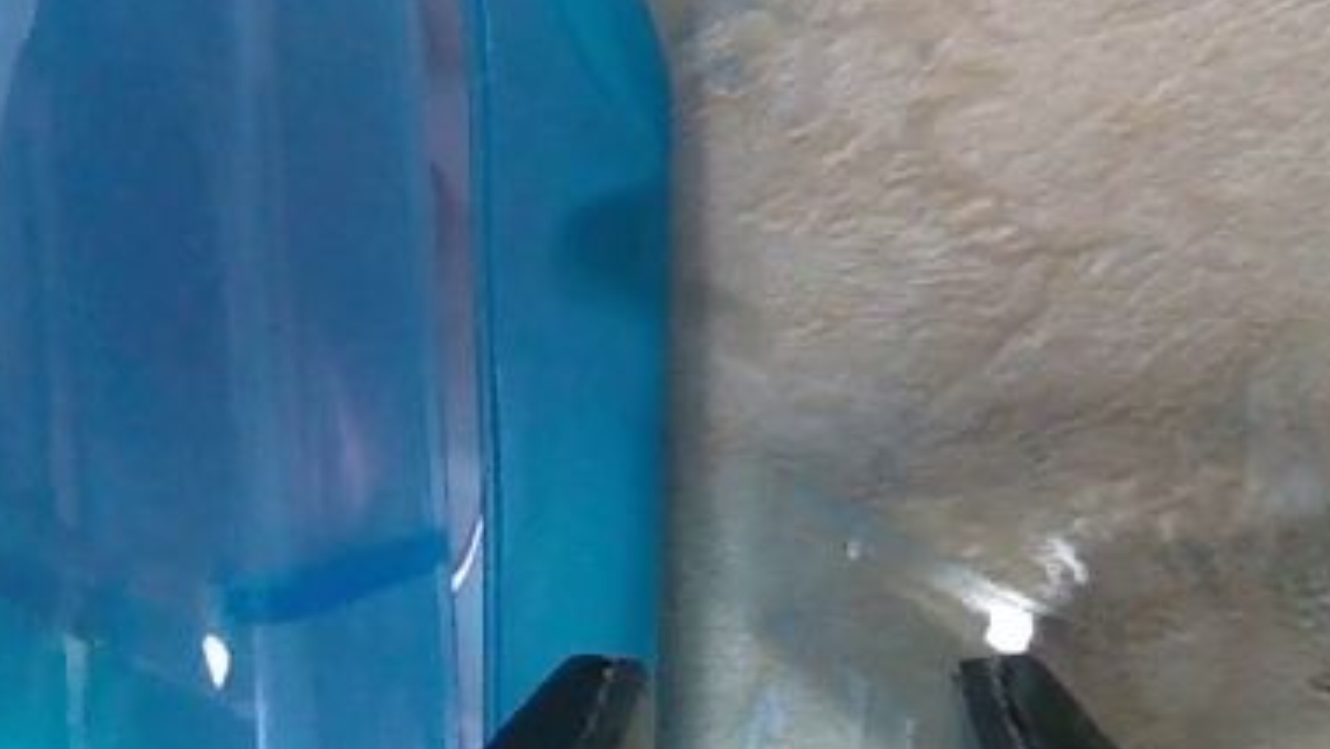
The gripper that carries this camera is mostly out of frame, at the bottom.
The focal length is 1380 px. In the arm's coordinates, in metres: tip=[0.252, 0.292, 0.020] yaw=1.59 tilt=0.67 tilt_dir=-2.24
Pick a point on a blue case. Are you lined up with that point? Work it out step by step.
Blue case: at (271, 176)
Where the gripper would land if lowered straight down: (874, 687)
Error right in the picture ≈ -0.020 m
Error up in the picture ≈ 0.039 m
Picture right, in the arm's axes = (cos(yaw), sin(yaw)) = (cos(1.59), sin(1.59)) = (-0.019, 1.000)
Picture up, in the arm's axes = (-sin(yaw), cos(yaw)) = (-1.000, -0.019)
Move = error right × picture right + error up × picture up = -0.020 × (-0.019, 1.000) + 0.039 × (-1.000, -0.019) = (-0.039, -0.021) m
Target = tip + move = (0.252, 0.292) + (-0.039, -0.021) = (0.213, 0.271) m
Distance to move = √((-0.039)² + (-0.021)²) = 0.044 m
Lined up (within 0.02 m)? 0.044 ≥ 0.02, so no
